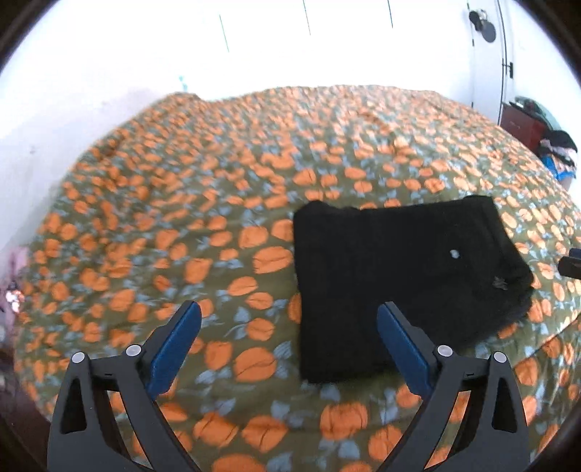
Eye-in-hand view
How much distance separates the camera from pixel x=309, y=203?
=> 36.5cm
How much distance separates the camera from pixel x=371, y=345?
=> 18.6cm
How much distance separates the camera from pixel x=173, y=220?
=> 42.2cm
